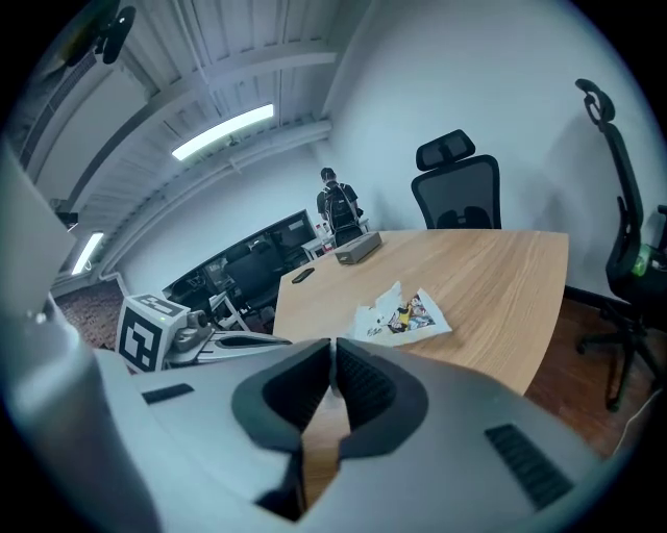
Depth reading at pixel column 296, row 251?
3.01 m.
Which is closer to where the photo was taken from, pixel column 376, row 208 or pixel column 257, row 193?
Pixel column 376, row 208.
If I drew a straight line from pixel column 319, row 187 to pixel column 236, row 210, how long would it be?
1.59 m.
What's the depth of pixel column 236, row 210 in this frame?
2.50 m.
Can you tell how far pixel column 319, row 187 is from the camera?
2.81 m.
